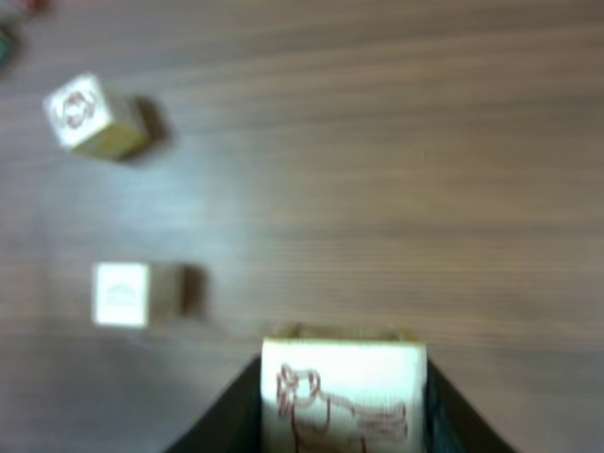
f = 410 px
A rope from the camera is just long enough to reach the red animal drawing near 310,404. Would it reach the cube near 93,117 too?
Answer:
no
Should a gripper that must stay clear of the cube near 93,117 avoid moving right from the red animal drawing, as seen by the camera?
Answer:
no
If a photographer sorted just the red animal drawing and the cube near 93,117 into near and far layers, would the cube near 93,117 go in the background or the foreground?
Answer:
the background
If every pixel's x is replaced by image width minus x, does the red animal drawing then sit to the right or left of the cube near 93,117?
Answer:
left
